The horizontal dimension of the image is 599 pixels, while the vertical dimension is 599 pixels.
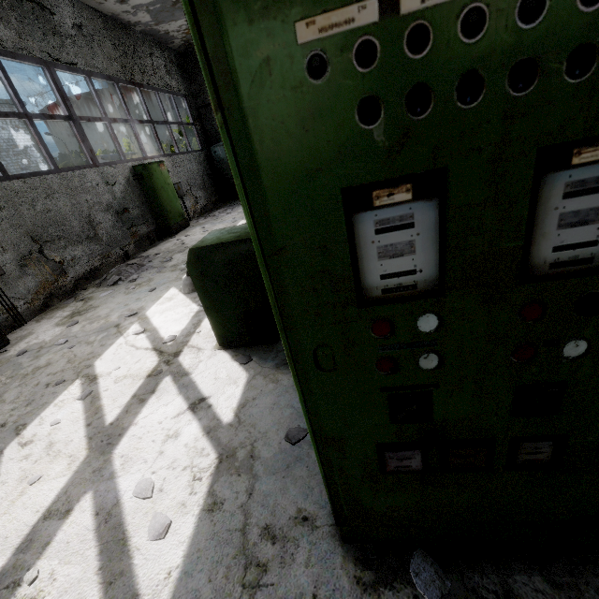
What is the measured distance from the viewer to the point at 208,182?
15.5 m

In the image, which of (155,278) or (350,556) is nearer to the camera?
(350,556)

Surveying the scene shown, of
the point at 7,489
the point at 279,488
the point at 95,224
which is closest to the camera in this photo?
the point at 279,488

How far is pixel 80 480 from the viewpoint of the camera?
251 cm

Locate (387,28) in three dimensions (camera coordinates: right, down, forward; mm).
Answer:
(181, -561, 621)

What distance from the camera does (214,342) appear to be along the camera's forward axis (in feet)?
13.0

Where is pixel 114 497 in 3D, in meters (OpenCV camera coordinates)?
(-1.43, 1.53, 2.31)

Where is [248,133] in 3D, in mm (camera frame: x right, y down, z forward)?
(-126, -411, 740)

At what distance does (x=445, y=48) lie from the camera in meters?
0.63

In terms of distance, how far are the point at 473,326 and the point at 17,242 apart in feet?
27.4

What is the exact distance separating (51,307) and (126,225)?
12.0 ft

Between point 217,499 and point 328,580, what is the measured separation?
0.90 metres

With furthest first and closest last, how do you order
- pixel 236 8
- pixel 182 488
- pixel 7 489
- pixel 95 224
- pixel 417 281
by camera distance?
1. pixel 95 224
2. pixel 7 489
3. pixel 182 488
4. pixel 417 281
5. pixel 236 8

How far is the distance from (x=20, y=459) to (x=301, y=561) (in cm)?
293

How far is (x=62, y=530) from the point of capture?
85.4 inches

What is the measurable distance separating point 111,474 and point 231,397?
1126mm

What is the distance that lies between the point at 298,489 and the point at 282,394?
3.04 feet

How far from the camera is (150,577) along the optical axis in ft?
5.91

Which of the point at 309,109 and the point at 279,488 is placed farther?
the point at 279,488

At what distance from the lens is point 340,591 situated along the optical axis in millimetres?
1568

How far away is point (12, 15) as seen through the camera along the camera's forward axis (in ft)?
22.1

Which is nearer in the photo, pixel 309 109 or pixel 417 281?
pixel 309 109

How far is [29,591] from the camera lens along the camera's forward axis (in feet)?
6.13
